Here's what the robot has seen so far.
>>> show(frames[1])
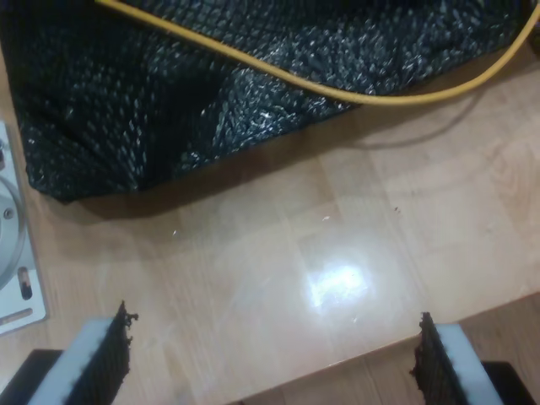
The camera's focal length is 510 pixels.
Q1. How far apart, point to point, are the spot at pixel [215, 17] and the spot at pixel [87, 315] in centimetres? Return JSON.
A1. {"estimate_cm": 26.2}

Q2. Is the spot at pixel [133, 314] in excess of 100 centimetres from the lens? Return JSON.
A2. {"estimate": false}

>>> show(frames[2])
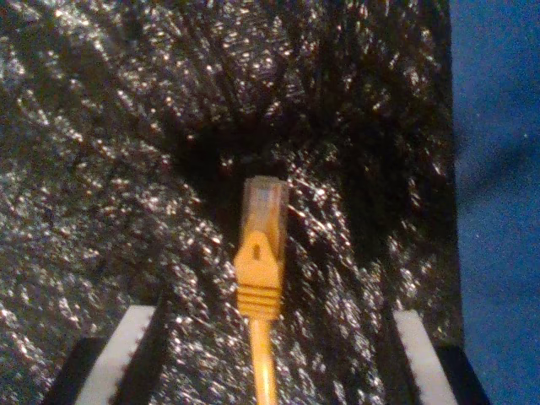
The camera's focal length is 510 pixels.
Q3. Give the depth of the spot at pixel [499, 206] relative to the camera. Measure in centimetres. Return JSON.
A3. {"estimate_cm": 15.6}

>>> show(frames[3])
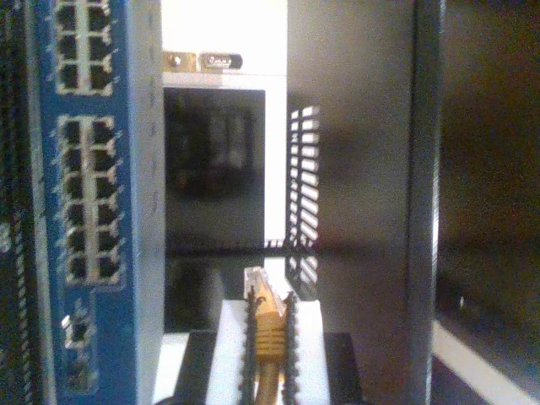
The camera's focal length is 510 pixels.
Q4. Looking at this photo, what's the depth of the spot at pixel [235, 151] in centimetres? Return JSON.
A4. {"estimate_cm": 163.7}

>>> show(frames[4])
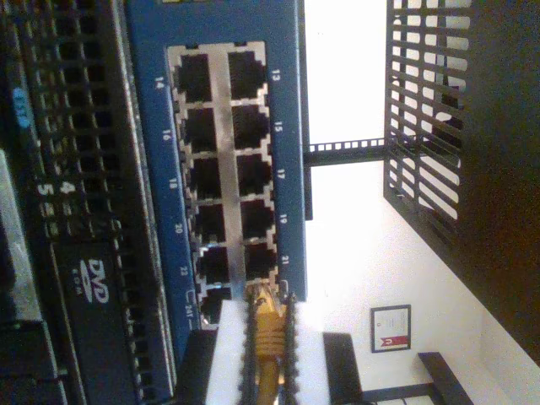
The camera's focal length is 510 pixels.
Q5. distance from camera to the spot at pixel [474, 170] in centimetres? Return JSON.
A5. {"estimate_cm": 36.8}

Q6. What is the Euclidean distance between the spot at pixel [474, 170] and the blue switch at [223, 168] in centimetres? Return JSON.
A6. {"estimate_cm": 27.2}

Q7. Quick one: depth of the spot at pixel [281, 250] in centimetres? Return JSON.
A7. {"estimate_cm": 15.8}

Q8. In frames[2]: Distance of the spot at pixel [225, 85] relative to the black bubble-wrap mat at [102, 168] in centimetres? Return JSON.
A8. {"estimate_cm": 3.9}

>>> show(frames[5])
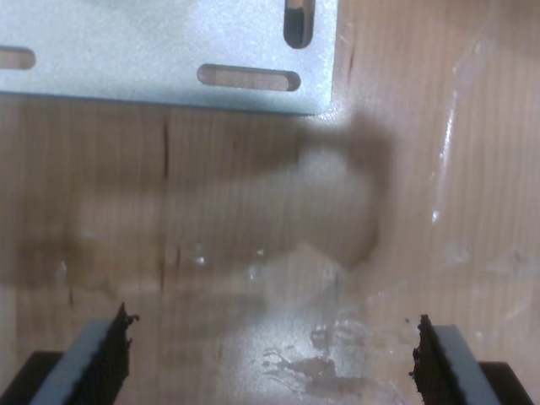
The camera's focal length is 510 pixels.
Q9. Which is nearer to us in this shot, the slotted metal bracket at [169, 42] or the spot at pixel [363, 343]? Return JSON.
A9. {"estimate": "slotted metal bracket at [169, 42]"}

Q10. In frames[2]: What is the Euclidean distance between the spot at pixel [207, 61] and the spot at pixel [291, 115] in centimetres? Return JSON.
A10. {"estimate_cm": 2.6}

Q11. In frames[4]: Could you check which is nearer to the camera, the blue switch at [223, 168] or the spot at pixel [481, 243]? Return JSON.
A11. {"estimate": "blue switch at [223, 168]"}

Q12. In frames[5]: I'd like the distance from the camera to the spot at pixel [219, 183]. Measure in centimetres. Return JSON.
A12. {"estimate_cm": 16.2}

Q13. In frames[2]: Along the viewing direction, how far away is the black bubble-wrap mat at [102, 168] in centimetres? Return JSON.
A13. {"estimate_cm": 13.6}

